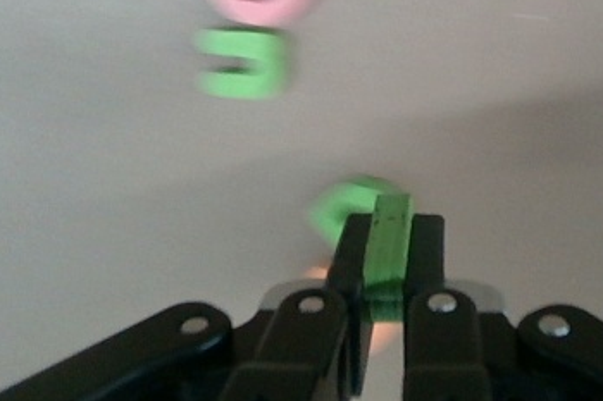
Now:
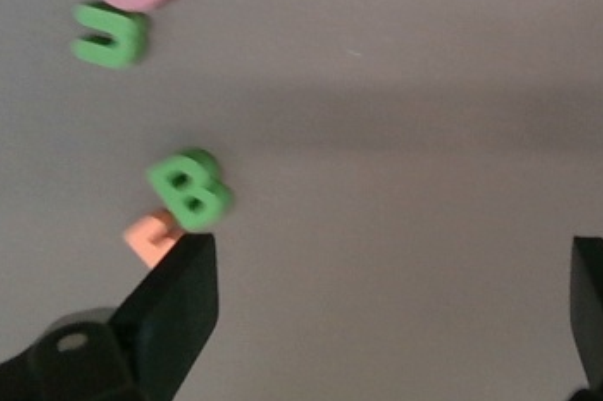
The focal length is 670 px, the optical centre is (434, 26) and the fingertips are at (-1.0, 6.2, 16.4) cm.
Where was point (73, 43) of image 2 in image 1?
[205, 79]
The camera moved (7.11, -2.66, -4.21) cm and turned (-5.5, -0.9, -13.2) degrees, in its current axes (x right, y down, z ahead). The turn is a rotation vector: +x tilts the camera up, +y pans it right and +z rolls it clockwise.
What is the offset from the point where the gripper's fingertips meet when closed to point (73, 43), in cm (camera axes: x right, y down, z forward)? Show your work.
Match in image 1: (205, 79)
Lens distortion: small
Corrected for the turn = (205, 79) rotated by (5.5, 0.9, 13.2) degrees = (218, -37)
Shift in x = 218 - 73 = 145 px
Pixels from centre = 218 - 434 = -216 px
Depth = (focal length * move right - pixels from centre * move ahead) / shift = (670 * 7.11 - (-216) * (-4.21)) / 145 = (4763.7 - 909.36) / 145 = 3854.34 / 145 = 26.6 cm
Right of the camera: about -14.5 cm
Down from the camera: about 0.7 cm
Offset = (right, down, depth) - fingertips = (-14.5, 0.7, 26.6) - (-1.0, 6.2, 16.4) = (-13.5, -5.5, 10.2) cm
Is that point where the fingertips would close? no
